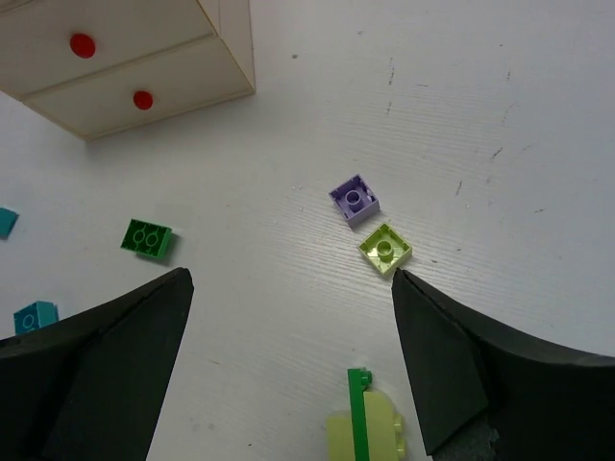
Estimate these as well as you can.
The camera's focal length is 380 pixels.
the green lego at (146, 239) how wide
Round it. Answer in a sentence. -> The green lego at (146, 239) is roughly 3 cm across.
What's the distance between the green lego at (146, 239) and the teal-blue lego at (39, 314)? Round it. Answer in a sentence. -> A straight line from the green lego at (146, 239) to the teal-blue lego at (39, 314) would be 14 cm long.
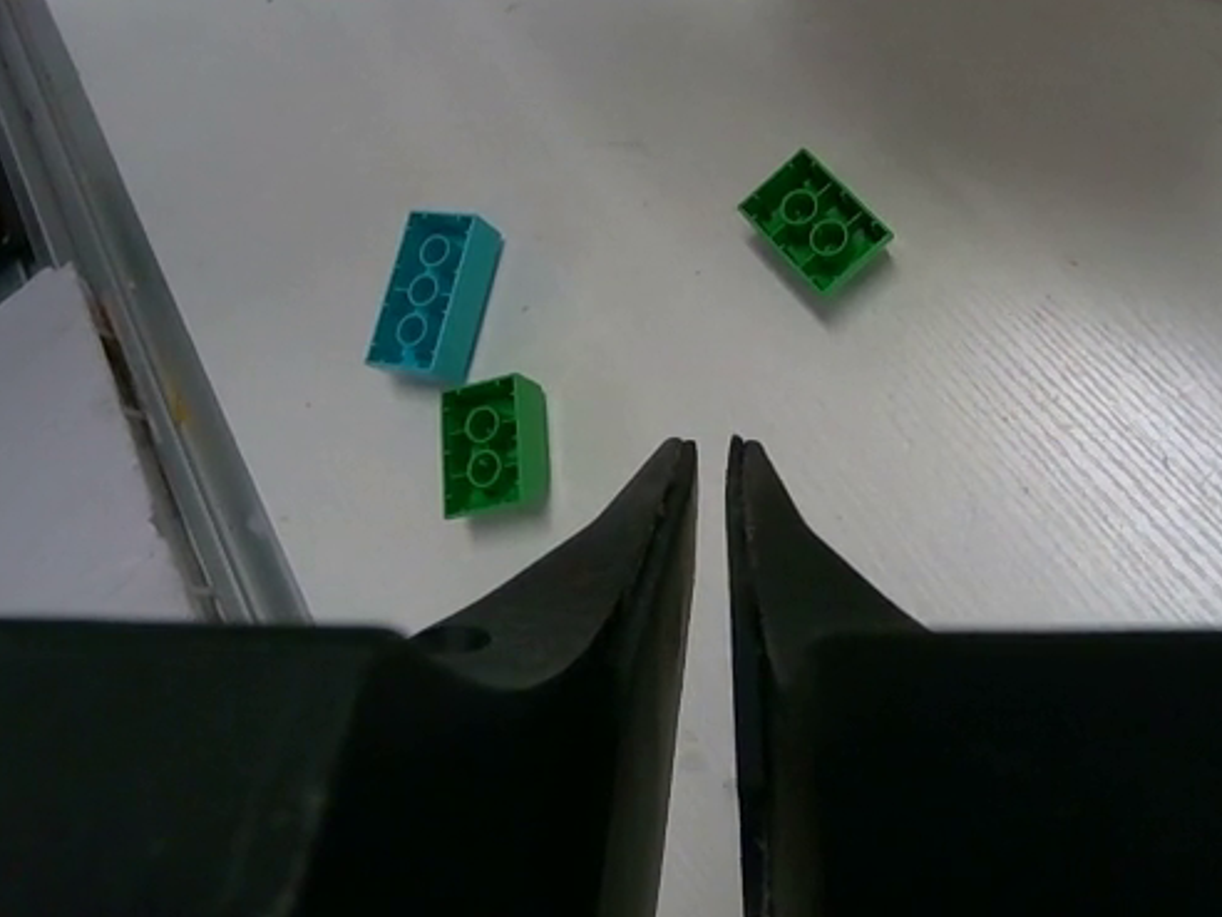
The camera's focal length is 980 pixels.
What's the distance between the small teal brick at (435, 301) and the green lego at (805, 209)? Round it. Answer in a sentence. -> A straight line from the small teal brick at (435, 301) to the green lego at (805, 209) would be 15 cm long.
